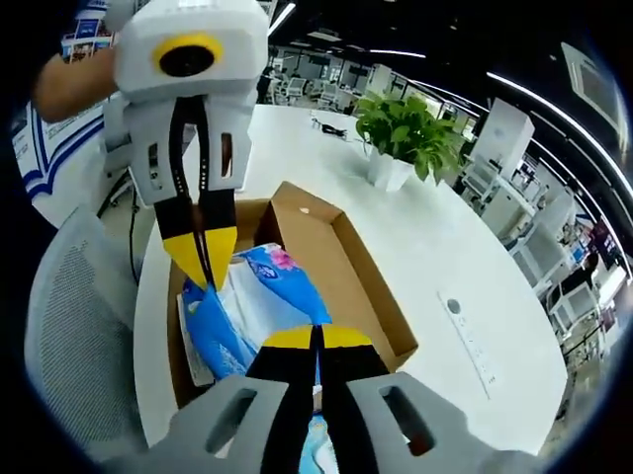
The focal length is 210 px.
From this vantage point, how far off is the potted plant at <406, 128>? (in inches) About 18.2 inches.
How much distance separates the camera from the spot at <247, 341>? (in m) Close to 0.115 metres.
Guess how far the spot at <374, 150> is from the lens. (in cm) 60.9 centimetres from the camera.
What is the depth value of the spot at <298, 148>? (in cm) Depth: 76.5 centimetres.
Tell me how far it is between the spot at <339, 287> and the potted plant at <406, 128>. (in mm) Somewhere around 439 millimetres.
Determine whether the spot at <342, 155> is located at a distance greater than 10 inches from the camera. yes
